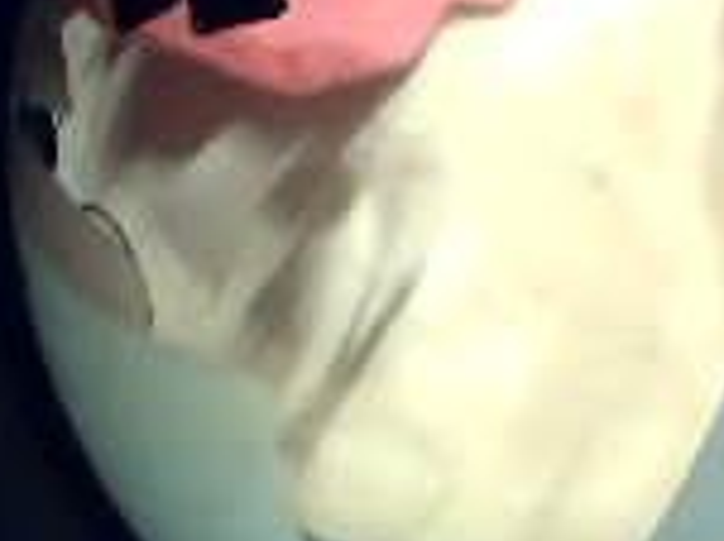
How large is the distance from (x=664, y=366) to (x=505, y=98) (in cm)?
25.9

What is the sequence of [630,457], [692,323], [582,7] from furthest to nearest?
1. [630,457]
2. [692,323]
3. [582,7]

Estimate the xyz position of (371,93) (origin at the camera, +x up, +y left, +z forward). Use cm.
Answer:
(9.7, 0.2, 21.4)

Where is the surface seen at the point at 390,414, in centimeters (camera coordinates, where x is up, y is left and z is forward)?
(-9.1, -0.8, 25.9)

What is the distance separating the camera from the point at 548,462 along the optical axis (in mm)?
267

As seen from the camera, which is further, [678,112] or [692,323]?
[692,323]

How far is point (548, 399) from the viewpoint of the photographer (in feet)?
0.831

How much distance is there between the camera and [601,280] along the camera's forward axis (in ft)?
0.751

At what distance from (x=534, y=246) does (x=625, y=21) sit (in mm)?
189

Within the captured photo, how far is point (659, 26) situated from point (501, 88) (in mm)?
155

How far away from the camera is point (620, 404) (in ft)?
0.833

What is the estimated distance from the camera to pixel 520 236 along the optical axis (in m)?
0.225

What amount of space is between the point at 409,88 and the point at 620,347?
9.43 inches

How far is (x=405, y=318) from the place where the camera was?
24.2 centimetres

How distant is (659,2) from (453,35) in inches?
7.24

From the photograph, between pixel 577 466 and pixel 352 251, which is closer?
pixel 352 251

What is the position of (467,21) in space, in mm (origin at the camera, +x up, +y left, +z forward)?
(150, -46, 197)

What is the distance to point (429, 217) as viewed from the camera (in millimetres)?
227

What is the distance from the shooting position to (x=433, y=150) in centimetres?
21.8

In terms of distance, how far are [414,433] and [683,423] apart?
0.245m

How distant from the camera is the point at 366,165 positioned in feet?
0.734

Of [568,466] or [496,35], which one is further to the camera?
[568,466]

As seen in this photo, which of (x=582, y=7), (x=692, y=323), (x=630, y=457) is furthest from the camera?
(x=630, y=457)
